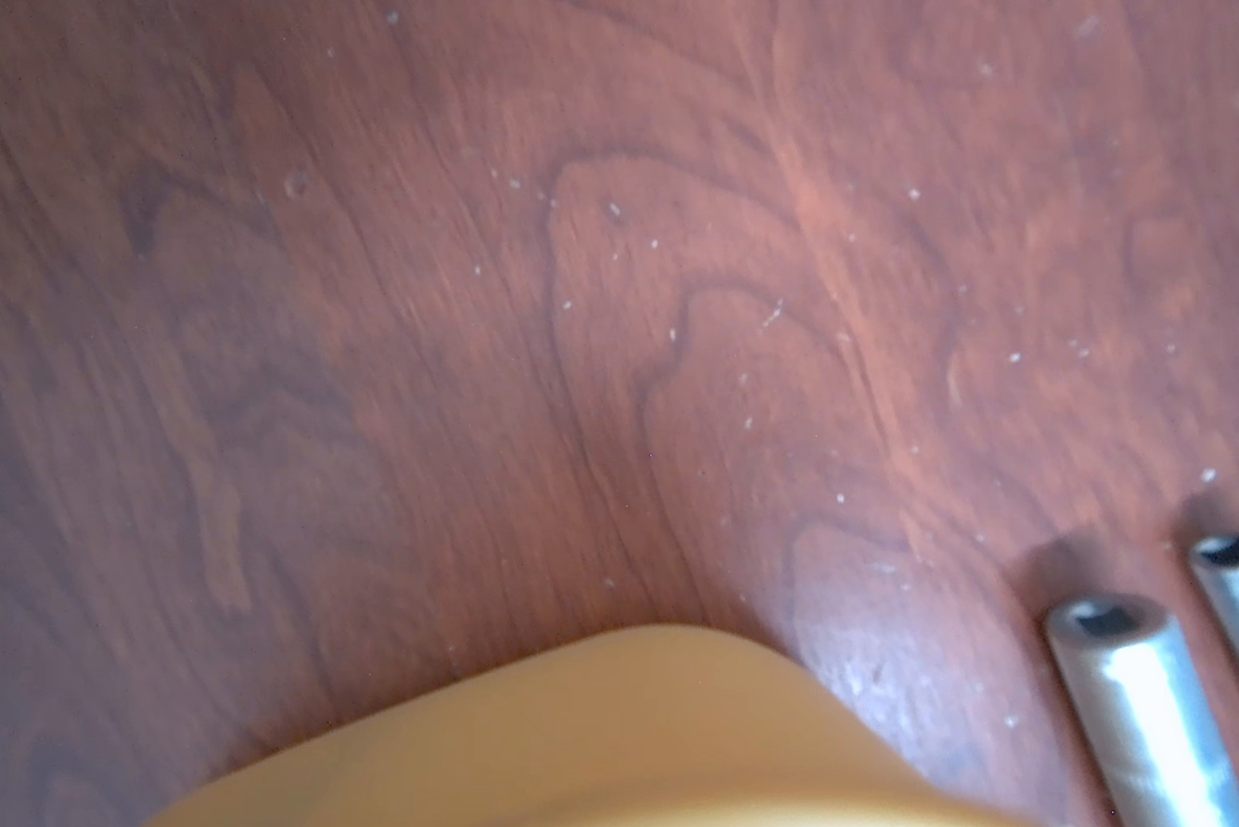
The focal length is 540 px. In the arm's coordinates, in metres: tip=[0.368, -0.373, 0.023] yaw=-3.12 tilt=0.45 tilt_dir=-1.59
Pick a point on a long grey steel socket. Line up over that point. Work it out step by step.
Long grey steel socket: pixel (1115, 638)
Going straight down, the gripper lands at: (608, 717)
Error right in the picture ≈ 0.083 m
Error up in the picture ≈ 0.019 m
Picture right, in the arm's axes = (cos(yaw), sin(yaw)) = (cos(-3.12), sin(-3.12)) = (-1.000, -0.022)
Picture up, in the arm's axes = (-sin(yaw), cos(yaw)) = (0.022, -1.000)
Move = error right * picture right + error up * picture up = 0.083 * (-1.000, -0.022) + 0.019 * (0.022, -1.000) = (-0.083, -0.021) m
Goal = tip + move = (0.368, -0.373) + (-0.083, -0.021) = (0.285, -0.394) m
Length of the move = sqrt((-0.083)^2 + (-0.021)^2) = 0.086 m
Lined up before the move (within 0.02 m)? 0.086 >= 0.02, so no
